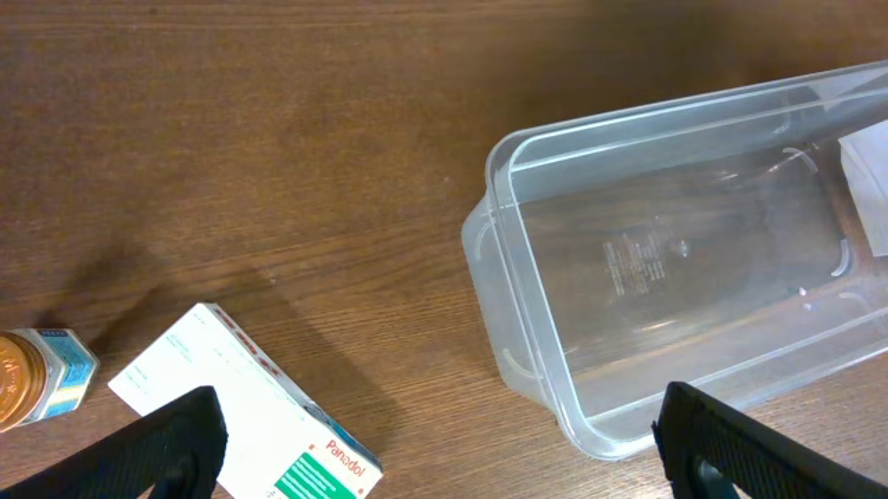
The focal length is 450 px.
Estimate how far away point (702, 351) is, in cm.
29.4
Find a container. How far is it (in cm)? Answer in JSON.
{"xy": [47, 361], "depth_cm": 18.3}
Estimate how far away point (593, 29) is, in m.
0.326
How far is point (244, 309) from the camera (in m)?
0.240
